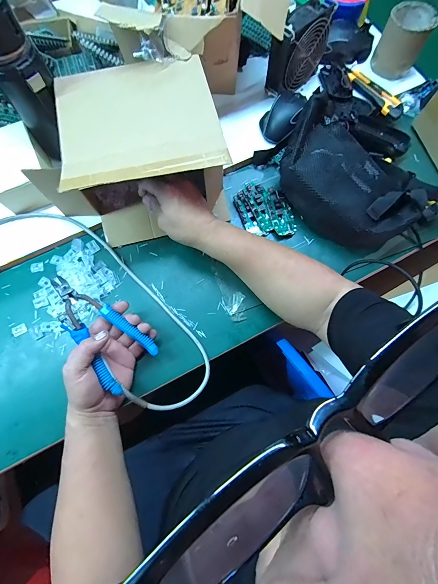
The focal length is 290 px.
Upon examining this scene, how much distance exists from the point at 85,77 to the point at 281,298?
1.496 ft

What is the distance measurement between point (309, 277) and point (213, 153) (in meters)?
0.216

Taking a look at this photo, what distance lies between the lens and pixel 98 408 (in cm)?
39.8

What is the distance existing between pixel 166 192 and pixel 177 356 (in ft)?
0.823

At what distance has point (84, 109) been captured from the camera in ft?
1.421

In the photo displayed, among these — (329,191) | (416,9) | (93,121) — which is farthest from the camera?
(416,9)

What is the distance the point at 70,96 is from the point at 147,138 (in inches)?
5.29

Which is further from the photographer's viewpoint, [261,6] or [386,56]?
[386,56]

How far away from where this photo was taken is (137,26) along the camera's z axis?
40.9 centimetres

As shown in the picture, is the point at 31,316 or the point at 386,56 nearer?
the point at 31,316

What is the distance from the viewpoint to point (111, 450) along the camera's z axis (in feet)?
1.307

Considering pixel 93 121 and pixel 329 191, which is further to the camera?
pixel 329 191

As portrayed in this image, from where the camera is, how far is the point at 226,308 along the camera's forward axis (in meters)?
0.488

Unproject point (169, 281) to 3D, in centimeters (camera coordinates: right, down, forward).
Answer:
(-8.4, -1.7, 50.0)

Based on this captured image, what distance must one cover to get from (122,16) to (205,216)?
1.019 feet

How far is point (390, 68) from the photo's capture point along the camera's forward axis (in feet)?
1.949

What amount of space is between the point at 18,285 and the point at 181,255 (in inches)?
11.12

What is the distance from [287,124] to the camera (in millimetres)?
536

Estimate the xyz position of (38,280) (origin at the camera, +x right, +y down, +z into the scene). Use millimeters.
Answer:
(-308, -20, 497)

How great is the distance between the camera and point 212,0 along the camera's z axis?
0.465m

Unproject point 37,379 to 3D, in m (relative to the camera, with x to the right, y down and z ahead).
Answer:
(-0.283, 0.136, 0.456)

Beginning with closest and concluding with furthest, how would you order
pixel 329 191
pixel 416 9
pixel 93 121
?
pixel 93 121 → pixel 329 191 → pixel 416 9

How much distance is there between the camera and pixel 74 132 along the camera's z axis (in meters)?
0.419
